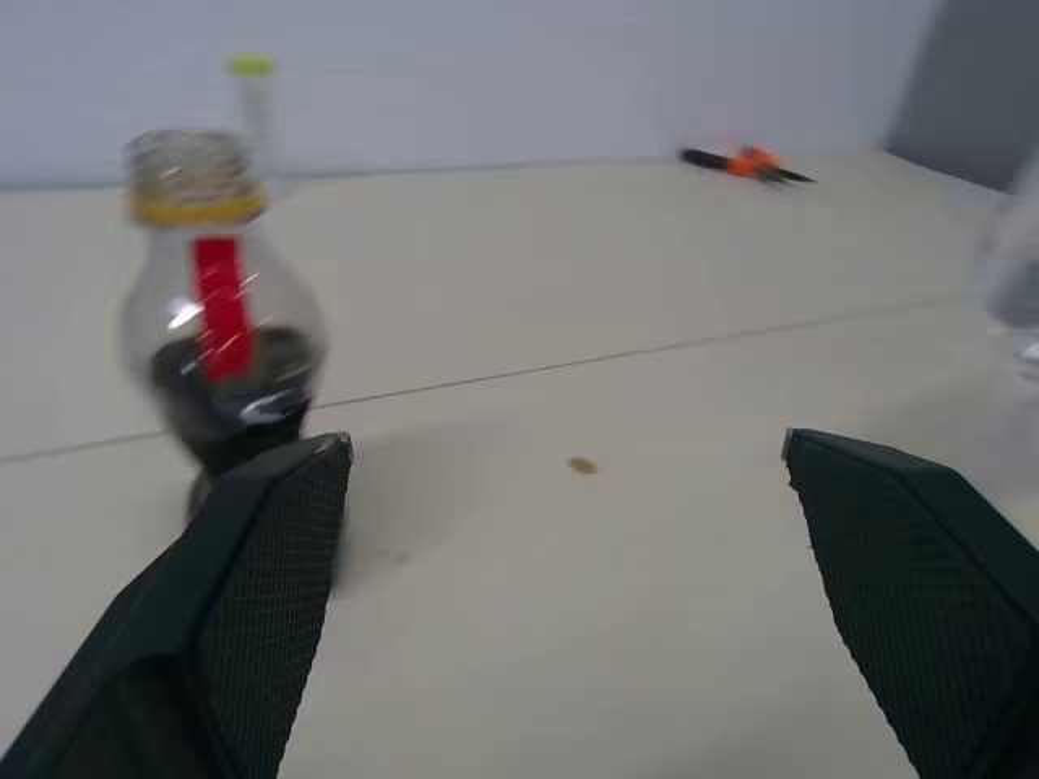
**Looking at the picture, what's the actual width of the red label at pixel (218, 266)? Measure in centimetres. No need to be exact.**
about 1 centimetre

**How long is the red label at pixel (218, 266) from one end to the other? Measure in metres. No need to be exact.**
about 0.04 metres

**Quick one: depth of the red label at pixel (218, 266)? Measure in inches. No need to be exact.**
about 7 inches

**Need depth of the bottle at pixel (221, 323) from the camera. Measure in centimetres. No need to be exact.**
about 17 centimetres

